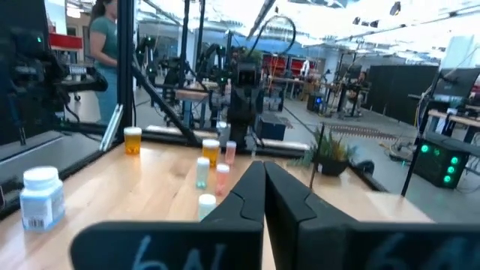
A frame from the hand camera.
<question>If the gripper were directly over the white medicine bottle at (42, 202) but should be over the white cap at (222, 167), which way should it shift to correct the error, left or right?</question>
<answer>right</answer>
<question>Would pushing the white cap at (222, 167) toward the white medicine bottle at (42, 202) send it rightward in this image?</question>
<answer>no</answer>
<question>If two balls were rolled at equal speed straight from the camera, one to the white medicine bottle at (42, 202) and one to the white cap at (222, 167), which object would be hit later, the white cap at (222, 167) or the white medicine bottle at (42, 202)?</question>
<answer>the white cap</answer>
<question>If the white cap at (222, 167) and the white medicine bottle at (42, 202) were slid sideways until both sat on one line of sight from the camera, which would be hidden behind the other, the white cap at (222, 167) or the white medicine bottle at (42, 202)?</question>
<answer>the white cap</answer>
